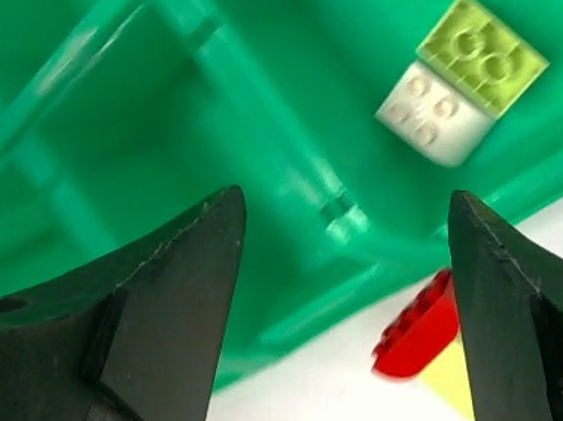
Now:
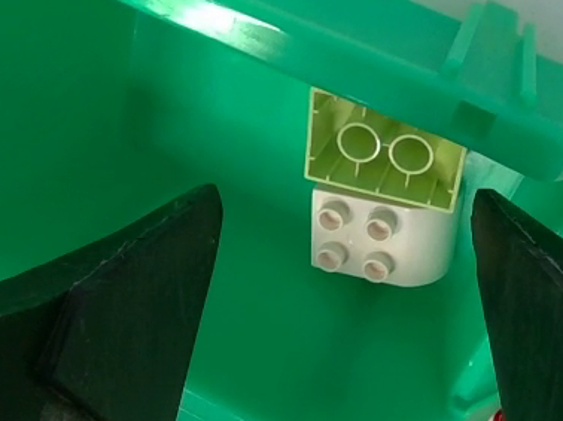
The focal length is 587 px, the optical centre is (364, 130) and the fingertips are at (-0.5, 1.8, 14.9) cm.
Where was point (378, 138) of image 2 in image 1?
[479, 49]
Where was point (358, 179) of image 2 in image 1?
[448, 69]
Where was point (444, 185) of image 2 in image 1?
[499, 103]
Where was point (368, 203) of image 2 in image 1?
[446, 88]
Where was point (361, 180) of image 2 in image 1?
[449, 71]
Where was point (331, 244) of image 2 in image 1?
[402, 104]
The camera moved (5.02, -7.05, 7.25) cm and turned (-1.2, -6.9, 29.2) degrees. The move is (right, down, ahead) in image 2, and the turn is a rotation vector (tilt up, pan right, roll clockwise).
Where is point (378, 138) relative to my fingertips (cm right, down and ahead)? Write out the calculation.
Match in image 1: (479, 49)
Lens distortion: small
Corrected for the turn = (479, 49) rotated by (1.2, 6.9, -29.2) degrees = (492, -31)
Shift in y = -31 − 138 = -169 px
Pixels from centre = -31 − 130 = -161 px
Depth = (focal length × move down − pixels from centre × move ahead) / shift = (587 × (-7.05) − (-161) × 7.25) / (-169) = (-4138.35 − (-1167.25)) / (-169) = -2971.1 / (-169) = 17.6 cm
Right of the camera = (x − centre x) × depth / focal length = (378 − 364) × 17.6 / 587 = 0.4 cm
Down from the camera = (y − centre y) × depth / focal length = (138 − 130) × 17.6 / 587 = 0.2 cm
From the fingertips = (right, down, depth) − fingertips = (0.4, 0.2, 17.6) − (-0.5, 1.8, 14.9) = (0.9, -1.6, 2.7) cm
Would the fingertips close on that exact spot? no
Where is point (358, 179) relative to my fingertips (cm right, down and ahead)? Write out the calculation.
Match in image 1: (448, 69)
Lens distortion: small
Corrected for the turn = (448, 69) rotated by (1.2, 6.9, -29.2) degrees = (474, 4)
Shift in y = 4 − 179 = -175 px
Pixels from centre = 4 − 130 = -126 px
Depth = (focal length × move down − pixels from centre × move ahead) / shift = (587 × (-7.05) − (-126) × 7.25) / (-175) = (-4138.35 − (-913.5)) / (-175) = -3224.85 / (-175) = 18.4 cm
Right of the camera = (x − centre x) × depth / focal length = (358 − 364) × 18.4 / 587 = -0.2 cm
Down from the camera = (y − centre y) × depth / focal length = (179 − 130) × 18.4 / 587 = 1.5 cm
From the fingertips = (right, down, depth) − fingertips = (-0.2, 1.5, 18.4) − (-0.5, 1.8, 14.9) = (0.3, -0.3, 3.5) cm
Would the fingertips close on that exact spot? no
